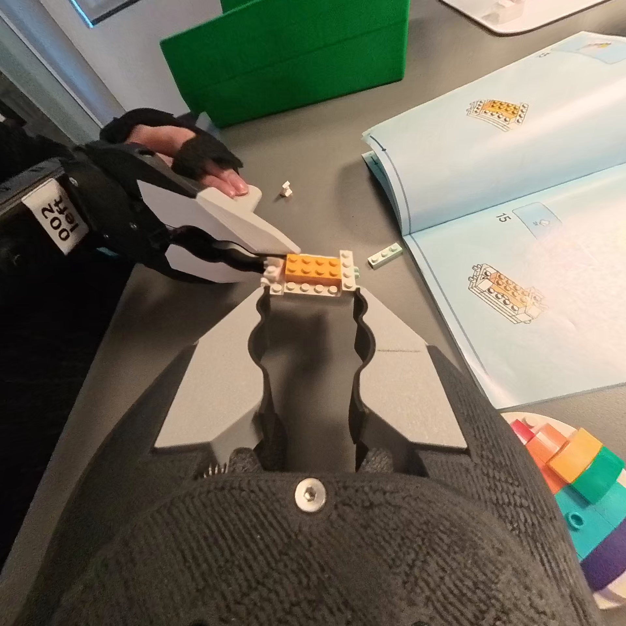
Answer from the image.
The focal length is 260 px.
how far away is the surface at column 390, row 135 from the surface at column 82, row 30
Answer:
about 340.1cm
How far into the scene is the surface at column 237, row 15, counting from the camera?
Answer:
about 27.1cm
Length of the straight line joining the surface at column 117, row 18 and the surface at column 509, row 312?
Answer:
about 335.8cm
Quick sanity check: the surface at column 82, row 30 more than 130cm out from the camera? Write 1 for yes and 0 for no.
Answer:
1
How far back from the lens is the surface at column 509, row 312?
Answer:
about 14.7cm
Verify: the surface at column 117, row 18 has smaller depth from the camera than the surface at column 390, row 135. Write 1 for yes and 0 for no.
Answer:
0
Pick the farther one: the surface at column 126, row 125 or the surface at column 12, row 159.
Answer:
the surface at column 12, row 159
How far would I have to move to get from the surface at column 126, row 125 to the surface at column 237, row 15 in a straight line?
Answer:
about 20.6cm
